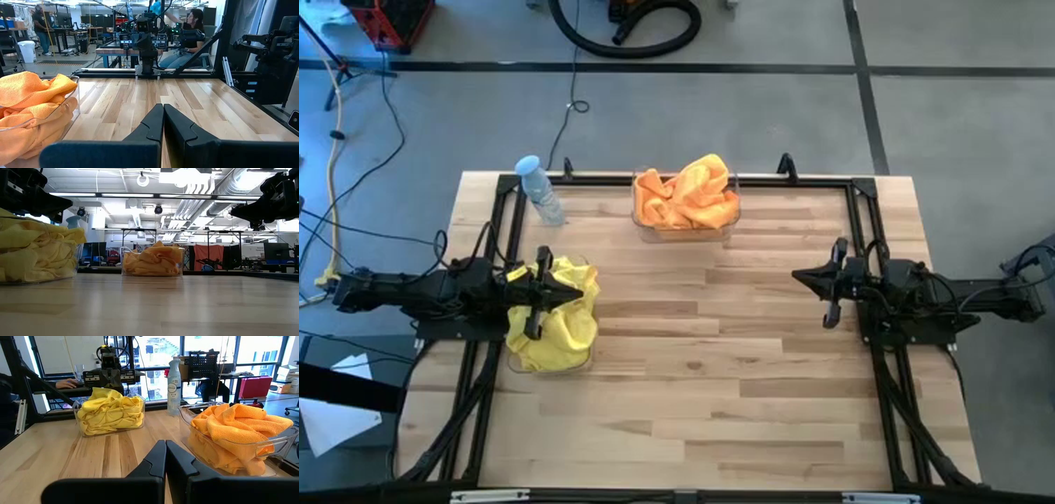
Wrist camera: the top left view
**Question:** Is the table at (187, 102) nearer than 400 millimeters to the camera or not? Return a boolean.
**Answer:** False

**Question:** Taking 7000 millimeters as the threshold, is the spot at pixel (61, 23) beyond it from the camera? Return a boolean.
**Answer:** False

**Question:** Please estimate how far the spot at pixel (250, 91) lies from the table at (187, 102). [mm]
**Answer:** 499 millimeters

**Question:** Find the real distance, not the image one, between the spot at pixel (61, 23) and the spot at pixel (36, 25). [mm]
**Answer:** 584 millimeters

